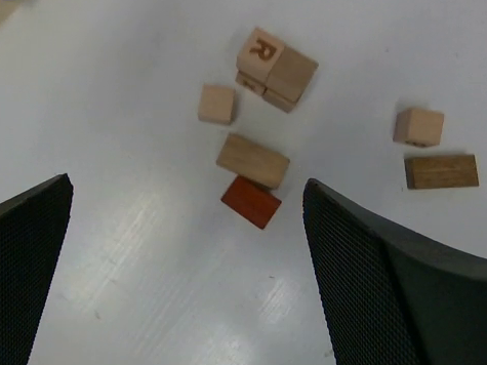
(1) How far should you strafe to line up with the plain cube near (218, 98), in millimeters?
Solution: 20 mm to the right
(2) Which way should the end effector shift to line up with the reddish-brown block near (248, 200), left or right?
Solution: Right
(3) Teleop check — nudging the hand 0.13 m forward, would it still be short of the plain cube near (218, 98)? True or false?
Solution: True
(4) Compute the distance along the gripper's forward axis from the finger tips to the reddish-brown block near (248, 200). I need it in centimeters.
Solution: 10.4 cm
